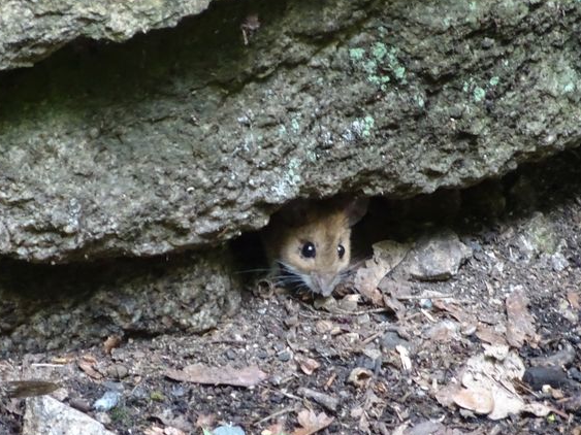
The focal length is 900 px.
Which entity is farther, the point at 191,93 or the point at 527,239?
the point at 527,239

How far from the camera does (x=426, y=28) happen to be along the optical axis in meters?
4.05

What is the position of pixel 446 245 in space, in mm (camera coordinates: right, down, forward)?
(906, 165, 5205)

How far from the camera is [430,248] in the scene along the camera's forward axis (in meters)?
5.20

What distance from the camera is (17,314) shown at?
4.45 m

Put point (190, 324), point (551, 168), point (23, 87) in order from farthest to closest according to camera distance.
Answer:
point (551, 168) > point (190, 324) > point (23, 87)

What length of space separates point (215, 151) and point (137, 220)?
18.2 inches

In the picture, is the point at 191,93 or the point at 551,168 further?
the point at 551,168

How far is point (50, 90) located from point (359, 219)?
244 centimetres

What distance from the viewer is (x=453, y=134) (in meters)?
4.43

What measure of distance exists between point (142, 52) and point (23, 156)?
2.16ft

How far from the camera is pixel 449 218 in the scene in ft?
17.6

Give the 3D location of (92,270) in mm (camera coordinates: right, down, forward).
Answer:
(-979, 263, 4458)

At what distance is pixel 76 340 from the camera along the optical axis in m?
4.60

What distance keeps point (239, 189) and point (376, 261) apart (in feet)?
4.73

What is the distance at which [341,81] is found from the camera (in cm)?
412

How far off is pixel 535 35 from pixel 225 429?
2352 millimetres

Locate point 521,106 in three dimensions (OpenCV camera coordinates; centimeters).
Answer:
(115, -55, 445)

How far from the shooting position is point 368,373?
440cm

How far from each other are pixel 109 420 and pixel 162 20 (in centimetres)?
178

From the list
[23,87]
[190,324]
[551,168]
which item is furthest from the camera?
[551,168]

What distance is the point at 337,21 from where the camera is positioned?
12.9 ft
